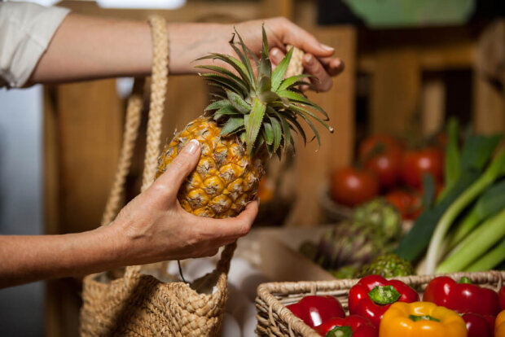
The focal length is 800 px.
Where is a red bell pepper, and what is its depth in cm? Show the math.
Location: (462, 296)
Edge pixels: (426, 287), (498, 305)
Size in the image = √((498 - 426)² + (305 - 287)²) = 74 px
Physical size ≈ 8.6 cm
Distance from the camera = focal length · physical size / size in the image = 800 · 8.6 / 74 = 93.0 cm
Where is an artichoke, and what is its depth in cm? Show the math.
Location: (361, 237)
Edge pixels: (318, 263), (399, 213)
Size in the image = √((399 - 318)² + (263 - 213)²) = 95 px
Physical size ≈ 15.2 cm
Distance from the camera = focal length · physical size / size in the image = 800 · 15.2 / 95 = 128.0 cm
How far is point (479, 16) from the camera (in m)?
1.607
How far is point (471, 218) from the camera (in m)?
1.191
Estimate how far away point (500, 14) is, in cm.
160.2
